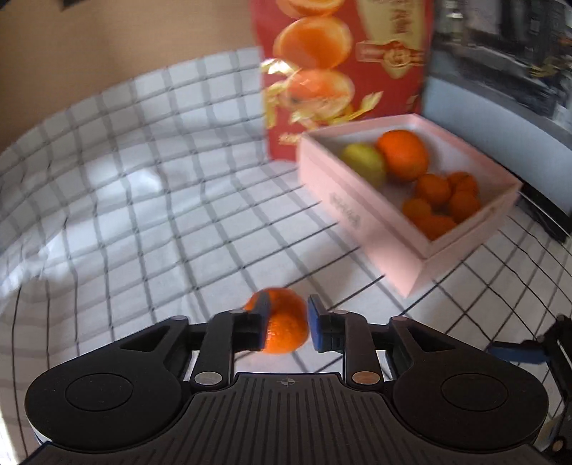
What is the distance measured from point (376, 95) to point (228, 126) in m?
0.21

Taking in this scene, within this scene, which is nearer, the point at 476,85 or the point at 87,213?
the point at 87,213

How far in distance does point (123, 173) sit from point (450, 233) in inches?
13.06

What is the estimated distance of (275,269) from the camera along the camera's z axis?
9.53 inches

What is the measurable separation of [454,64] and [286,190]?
1.282ft

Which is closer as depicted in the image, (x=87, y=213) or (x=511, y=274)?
(x=511, y=274)

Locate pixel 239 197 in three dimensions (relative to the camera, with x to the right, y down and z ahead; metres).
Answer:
(-0.057, -0.047, 0.321)

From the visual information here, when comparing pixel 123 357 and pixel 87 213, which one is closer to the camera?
pixel 123 357

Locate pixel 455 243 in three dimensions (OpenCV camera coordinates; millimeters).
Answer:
(138, 6, 186)

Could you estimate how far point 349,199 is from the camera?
24.1cm

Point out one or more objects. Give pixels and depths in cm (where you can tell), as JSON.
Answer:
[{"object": "loose mandarin", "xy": [284, 324]}, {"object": "red carton", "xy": [339, 72], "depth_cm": 27.6}, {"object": "checked cloth", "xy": [150, 215], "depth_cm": 28.5}, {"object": "pink box", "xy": [361, 222], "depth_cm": 23.5}]

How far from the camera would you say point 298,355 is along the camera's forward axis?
0.604 ft

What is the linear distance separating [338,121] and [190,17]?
242 millimetres

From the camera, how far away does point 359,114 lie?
31.4 cm

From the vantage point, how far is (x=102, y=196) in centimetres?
26.1

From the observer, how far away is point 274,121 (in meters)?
0.33

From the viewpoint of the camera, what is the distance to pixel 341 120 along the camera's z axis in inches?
12.44

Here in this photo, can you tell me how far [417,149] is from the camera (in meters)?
0.28
